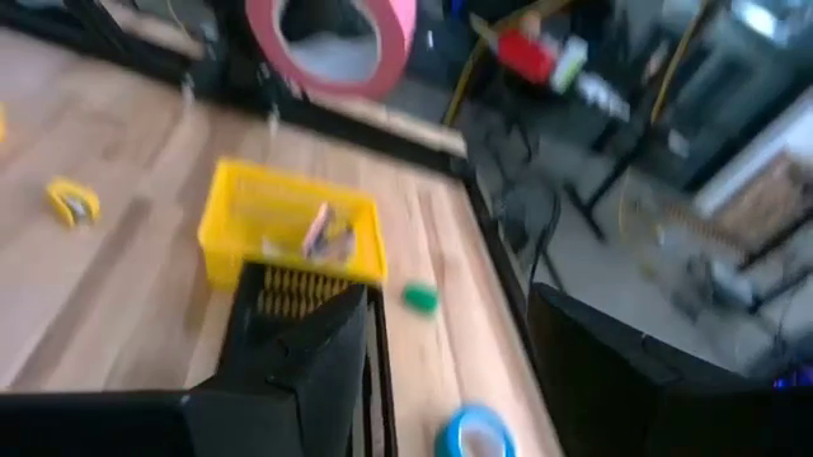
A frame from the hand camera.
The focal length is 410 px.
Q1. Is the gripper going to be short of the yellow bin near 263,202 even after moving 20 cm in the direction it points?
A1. yep

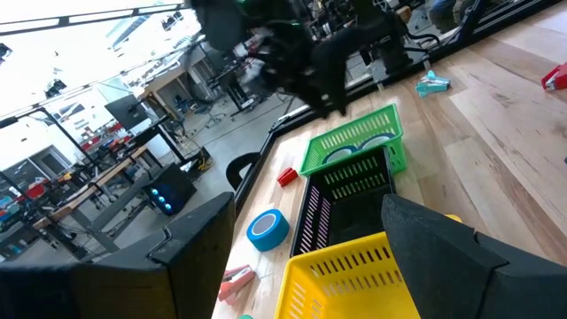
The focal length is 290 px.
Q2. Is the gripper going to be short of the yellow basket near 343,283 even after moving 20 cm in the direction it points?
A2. nope

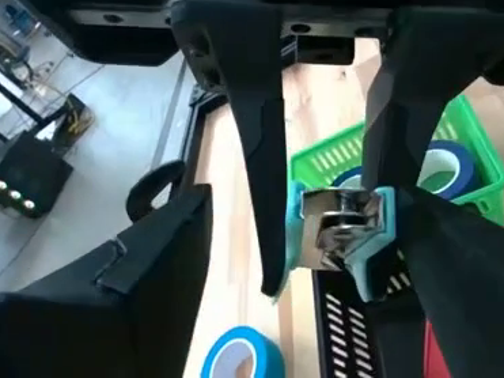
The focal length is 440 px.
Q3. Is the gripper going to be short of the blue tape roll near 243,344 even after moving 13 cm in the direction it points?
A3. yep

